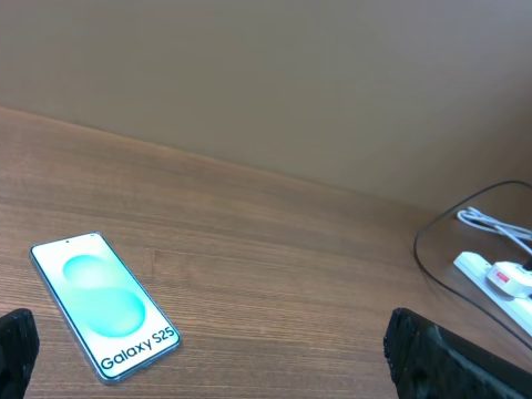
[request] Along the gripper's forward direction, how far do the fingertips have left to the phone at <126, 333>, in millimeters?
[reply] 133mm along the approach axis.
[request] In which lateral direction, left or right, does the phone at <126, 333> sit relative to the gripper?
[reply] My answer: left.
